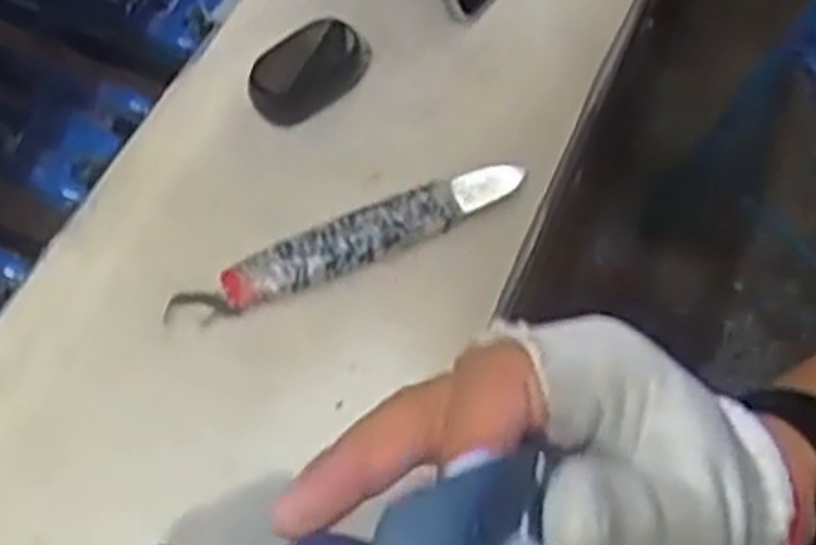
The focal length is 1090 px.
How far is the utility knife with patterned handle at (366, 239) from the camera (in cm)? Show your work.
Edge pixels: (165, 317), (525, 170)
Actual span ≈ 20.0 cm
Span in the image = √((525 − 165)² + (317 − 170)²) = 389 px
Depth = focal length × actual span / span in the image = 1090 × 20.0 / 389 = 56.0 cm
